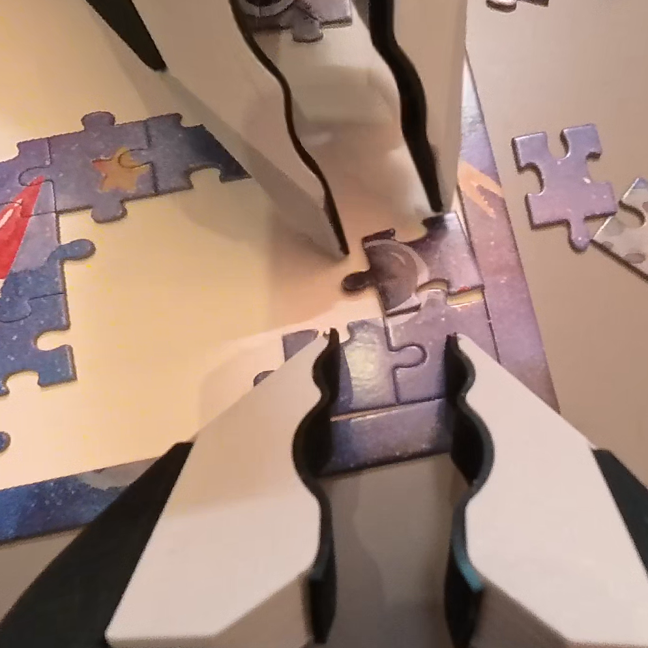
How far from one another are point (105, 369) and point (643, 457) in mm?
162

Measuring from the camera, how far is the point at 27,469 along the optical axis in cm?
16.3

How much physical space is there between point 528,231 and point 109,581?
14.7 cm

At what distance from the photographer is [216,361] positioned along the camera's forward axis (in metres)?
0.16

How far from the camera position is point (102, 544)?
7.7 centimetres

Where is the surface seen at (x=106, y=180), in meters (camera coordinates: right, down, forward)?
(-0.067, -0.044, 0.187)

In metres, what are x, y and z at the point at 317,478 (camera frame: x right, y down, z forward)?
(-0.001, 0.046, 0.150)

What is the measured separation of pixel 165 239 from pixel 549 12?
0.15 metres

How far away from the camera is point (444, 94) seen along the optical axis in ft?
0.45

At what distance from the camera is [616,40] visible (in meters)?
0.18

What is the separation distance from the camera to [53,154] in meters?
0.19

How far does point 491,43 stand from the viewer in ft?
0.60

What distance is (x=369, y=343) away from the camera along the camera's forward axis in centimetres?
15.9

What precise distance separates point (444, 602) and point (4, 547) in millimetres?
126

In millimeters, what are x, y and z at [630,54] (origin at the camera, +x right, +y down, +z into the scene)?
(105, -90, 177)

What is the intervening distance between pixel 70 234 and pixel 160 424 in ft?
0.23

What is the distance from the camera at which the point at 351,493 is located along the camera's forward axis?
0.483ft
